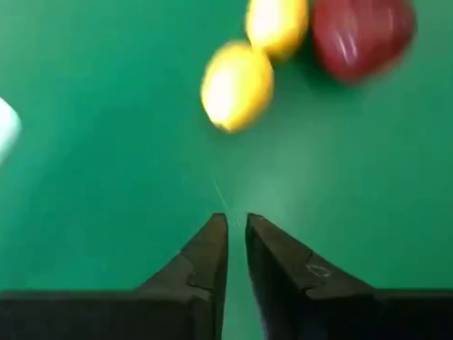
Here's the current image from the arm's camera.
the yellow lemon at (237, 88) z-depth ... 23.0 centimeters
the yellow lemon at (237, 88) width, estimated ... 5.5 centimeters
